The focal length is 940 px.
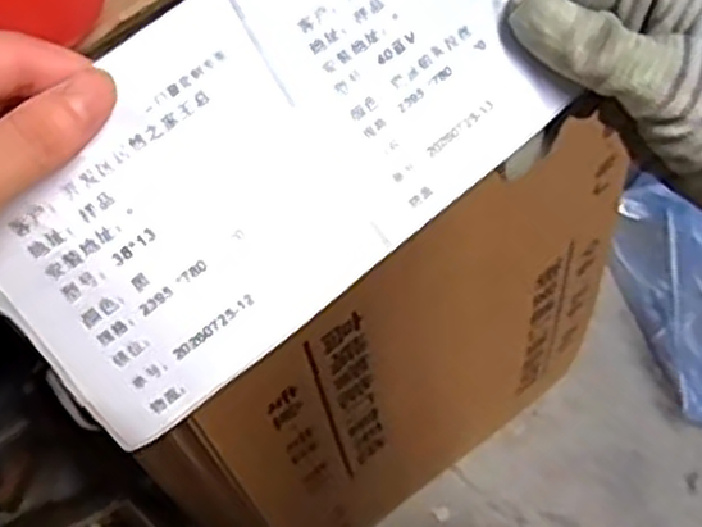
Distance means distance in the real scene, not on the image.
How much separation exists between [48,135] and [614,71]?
17.4 centimetres

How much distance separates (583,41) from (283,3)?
9.7 centimetres

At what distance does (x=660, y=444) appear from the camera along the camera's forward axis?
1.45 m

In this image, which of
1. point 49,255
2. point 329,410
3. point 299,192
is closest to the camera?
point 49,255

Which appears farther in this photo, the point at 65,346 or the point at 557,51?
the point at 557,51

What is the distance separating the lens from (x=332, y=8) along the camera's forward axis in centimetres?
28.0

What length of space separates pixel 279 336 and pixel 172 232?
0.05m

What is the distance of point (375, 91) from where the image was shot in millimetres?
296

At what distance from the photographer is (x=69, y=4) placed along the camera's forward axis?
0.40 m

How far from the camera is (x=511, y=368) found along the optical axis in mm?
1165

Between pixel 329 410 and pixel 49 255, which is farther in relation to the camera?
pixel 329 410

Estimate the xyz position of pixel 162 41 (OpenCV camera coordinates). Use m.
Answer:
(-0.054, -0.064, 0.263)

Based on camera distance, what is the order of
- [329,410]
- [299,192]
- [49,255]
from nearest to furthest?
[49,255], [299,192], [329,410]

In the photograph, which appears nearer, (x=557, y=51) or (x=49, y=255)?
(x=49, y=255)

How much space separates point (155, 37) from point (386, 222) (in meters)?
0.09

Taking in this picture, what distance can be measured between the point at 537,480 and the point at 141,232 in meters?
1.24

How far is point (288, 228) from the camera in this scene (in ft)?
0.95

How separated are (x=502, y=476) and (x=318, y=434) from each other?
60.9 centimetres

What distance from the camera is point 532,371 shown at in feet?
3.99

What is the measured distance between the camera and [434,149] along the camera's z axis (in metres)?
0.31

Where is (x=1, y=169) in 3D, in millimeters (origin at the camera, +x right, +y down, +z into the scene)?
(-88, -24, 231)

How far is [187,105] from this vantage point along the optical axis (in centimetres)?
27.0

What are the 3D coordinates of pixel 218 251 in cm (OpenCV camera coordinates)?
(-4.0, -0.4, 28.2)
